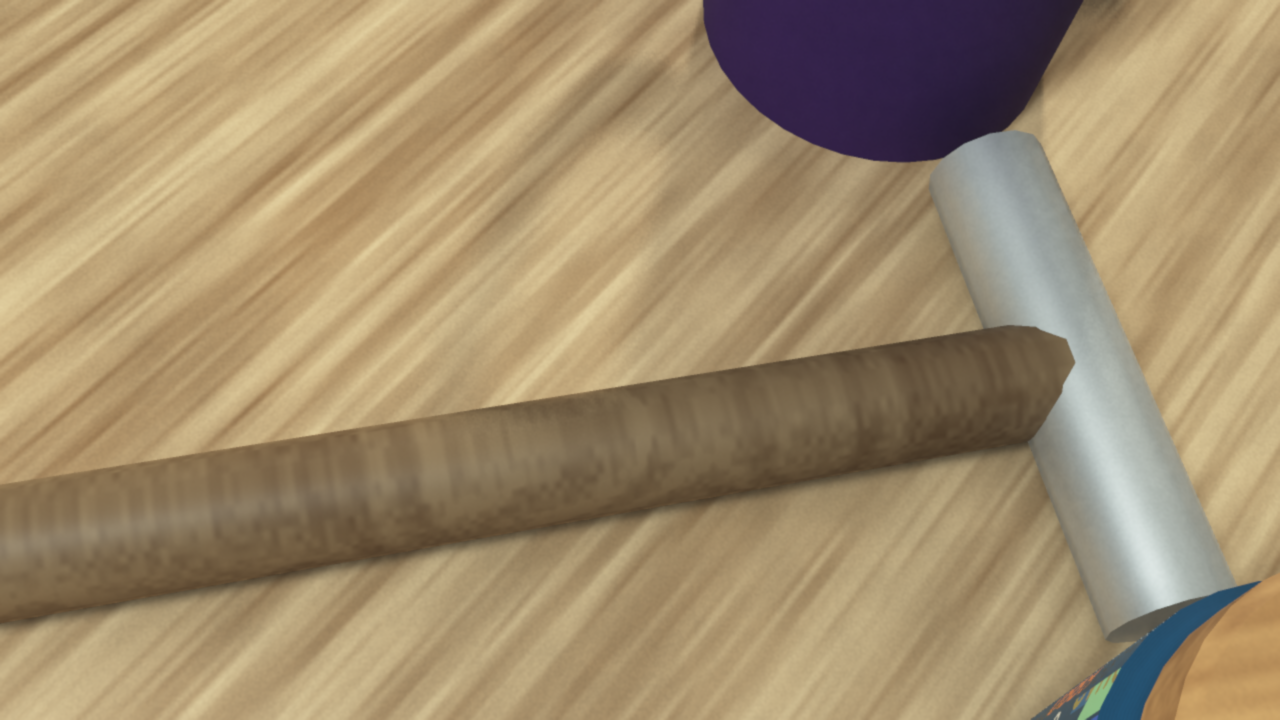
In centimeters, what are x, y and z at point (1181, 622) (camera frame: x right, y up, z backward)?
(7.0, -3.4, -18.2)

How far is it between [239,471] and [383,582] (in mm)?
38

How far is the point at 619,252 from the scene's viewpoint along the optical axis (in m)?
0.319

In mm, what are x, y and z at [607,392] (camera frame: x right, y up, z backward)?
(-6, -6, -277)

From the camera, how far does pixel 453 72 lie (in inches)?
13.32

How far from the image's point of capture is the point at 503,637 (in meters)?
0.273

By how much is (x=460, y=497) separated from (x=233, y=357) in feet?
0.221

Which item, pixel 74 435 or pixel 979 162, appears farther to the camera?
pixel 979 162

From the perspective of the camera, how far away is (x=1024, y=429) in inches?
11.37

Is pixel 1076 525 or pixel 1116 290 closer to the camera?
pixel 1076 525

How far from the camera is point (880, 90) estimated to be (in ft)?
1.041

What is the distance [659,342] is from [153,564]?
0.377ft

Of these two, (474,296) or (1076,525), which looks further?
(474,296)

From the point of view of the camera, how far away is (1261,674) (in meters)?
0.160

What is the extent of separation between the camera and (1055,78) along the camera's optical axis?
0.358m

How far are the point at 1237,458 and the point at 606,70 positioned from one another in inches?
6.73

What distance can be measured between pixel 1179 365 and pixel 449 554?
0.170 m

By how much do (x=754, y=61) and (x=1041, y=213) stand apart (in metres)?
0.077

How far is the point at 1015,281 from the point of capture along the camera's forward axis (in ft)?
0.980

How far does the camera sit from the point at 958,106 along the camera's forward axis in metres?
0.323

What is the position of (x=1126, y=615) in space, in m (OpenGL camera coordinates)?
(0.093, -0.049, -0.269)
